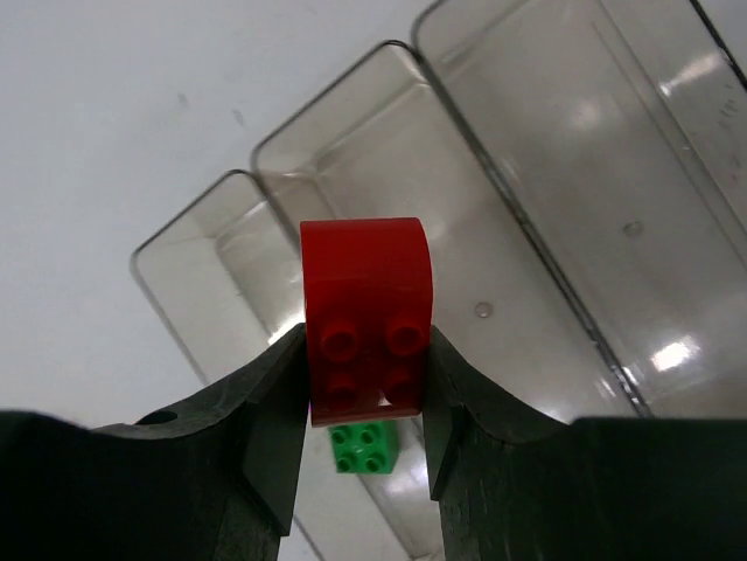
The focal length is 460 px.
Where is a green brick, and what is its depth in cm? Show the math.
Pixel: (369, 447)
Edges: (333, 453), (400, 445)
Size in pixels = √((400 - 333)² + (453 - 445)²) = 67 px
Physical size ≈ 3.7 cm
Depth = focal length × physical size / size in pixels = 460 × 3.7 / 67 = 25.4 cm
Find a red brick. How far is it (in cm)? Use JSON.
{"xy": [364, 313], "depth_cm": 12.2}
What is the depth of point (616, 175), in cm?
20.6
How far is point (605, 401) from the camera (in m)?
0.224
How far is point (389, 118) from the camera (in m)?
0.229
